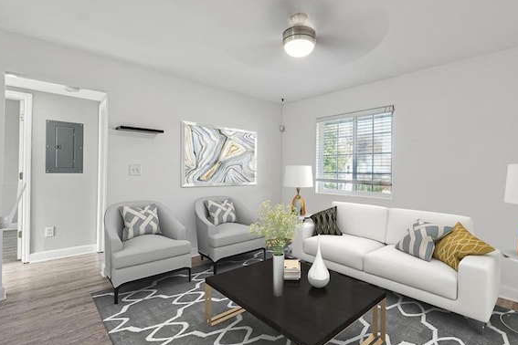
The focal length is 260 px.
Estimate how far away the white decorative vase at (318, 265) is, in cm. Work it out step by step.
Opposite edges: (317, 236), (328, 282)
True span ≈ 36.1 cm
Span in pixels = sqrt((328 - 317)^2 + (282 - 236)^2) = 47 px
Depth = focal length * true span / span in pixels = 260 * 36.1 / 47 = 199.7 cm
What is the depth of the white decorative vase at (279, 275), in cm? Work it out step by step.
Opposite edges: (278, 255), (278, 296)
True span ≈ 30.6 cm
Span in pixels = 296 - 255 = 41 px
Depth = focal length * true span / span in pixels = 260 * 30.6 / 41 = 194.0 cm
